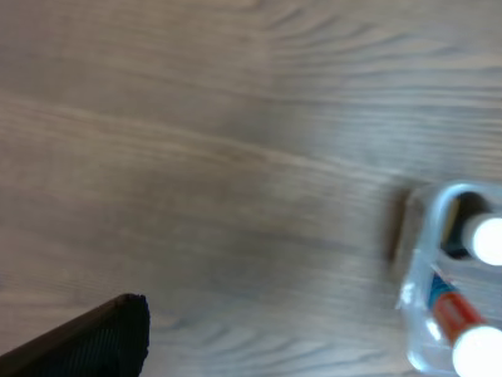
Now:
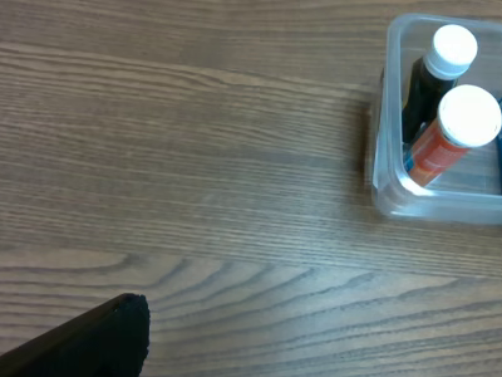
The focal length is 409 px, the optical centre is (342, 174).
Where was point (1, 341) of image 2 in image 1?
hidden
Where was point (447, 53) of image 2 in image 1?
[484, 252]
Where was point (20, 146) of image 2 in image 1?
[85, 215]
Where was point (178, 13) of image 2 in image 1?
[224, 74]
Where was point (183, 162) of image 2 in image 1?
[226, 241]
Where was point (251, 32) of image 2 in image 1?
[298, 101]
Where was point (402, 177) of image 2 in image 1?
[412, 358]
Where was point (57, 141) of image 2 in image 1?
[115, 212]
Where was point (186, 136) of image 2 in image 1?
[229, 216]
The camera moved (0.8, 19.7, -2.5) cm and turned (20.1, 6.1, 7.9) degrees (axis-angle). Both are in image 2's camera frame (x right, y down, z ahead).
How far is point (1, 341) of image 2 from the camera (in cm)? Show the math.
In image 1: hidden, so can't triangulate
Depth ≈ 26.5 cm
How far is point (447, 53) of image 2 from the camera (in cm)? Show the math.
In image 1: (484, 252)
Lens distortion: small
Corrected for the turn = (484, 252) rotated by (-20.1, -6.1, -7.9) degrees = (472, 392)
Parallax in y = 392 - 53 = 339 px
Pixels from centre = 392 - 174 = 218 px
Depth = (focal length * move down - pixels from centre * move ahead) / parallax = (409 * 19.7 - 218 * (-2.5)) / 339 = (8057.3 - (-545)) / 339 = 8602.3 / 339 = 25.4 cm
